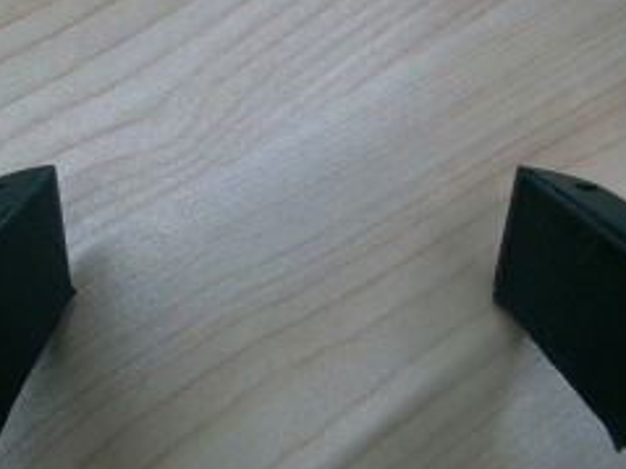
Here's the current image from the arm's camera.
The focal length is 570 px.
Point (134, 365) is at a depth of 0.096 m.
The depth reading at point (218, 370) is 0.098 m.
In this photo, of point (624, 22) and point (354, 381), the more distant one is point (624, 22).
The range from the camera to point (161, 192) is 0.110 m.
